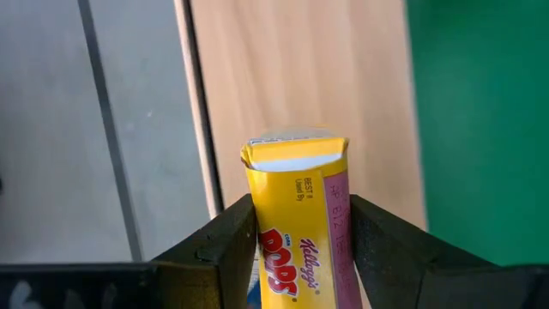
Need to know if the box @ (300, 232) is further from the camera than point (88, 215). nope
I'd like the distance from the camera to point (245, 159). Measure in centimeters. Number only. 9.1
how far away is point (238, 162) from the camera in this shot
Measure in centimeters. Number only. 28.7
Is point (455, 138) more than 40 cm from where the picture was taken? nope
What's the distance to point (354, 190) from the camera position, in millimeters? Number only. 256
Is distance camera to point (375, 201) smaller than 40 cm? yep
